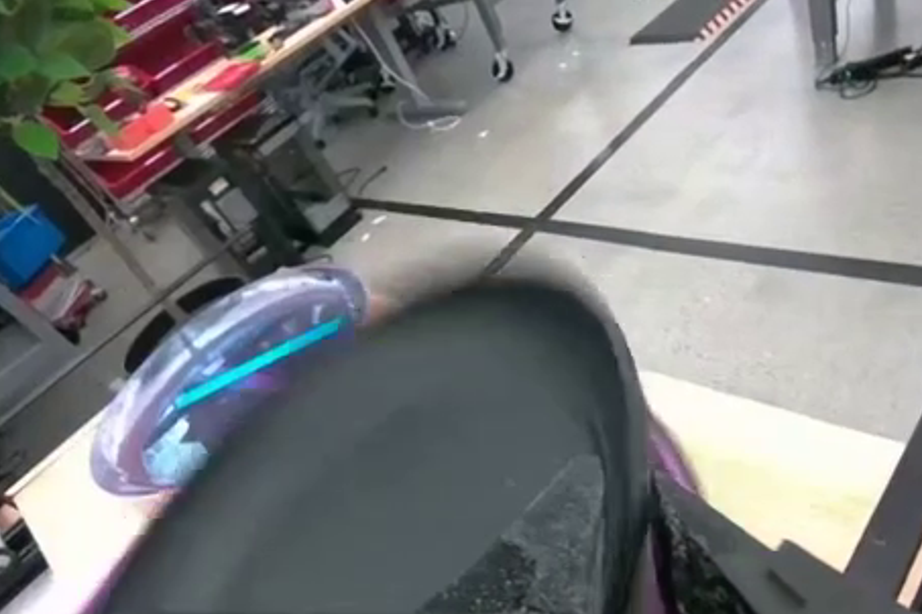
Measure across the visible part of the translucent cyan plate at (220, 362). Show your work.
Real span ≈ 15.1 cm
Edge pixels: (94, 478), (339, 270)
Span in pixels = √((339 − 94)² + (478 − 270)²) = 321 px
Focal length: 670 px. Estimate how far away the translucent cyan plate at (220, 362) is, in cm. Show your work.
Distance = focal length × real span ÷ span in pixels = 670 × 15.1 ÷ 321 = 31.5 cm
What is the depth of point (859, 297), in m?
1.57
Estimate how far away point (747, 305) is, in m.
1.69
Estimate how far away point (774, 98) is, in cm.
235.4
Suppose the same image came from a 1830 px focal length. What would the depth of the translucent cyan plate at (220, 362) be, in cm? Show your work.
Distance = focal length × real span ÷ span in pixels = 1830 × 15.1 ÷ 321 = 86.1 cm
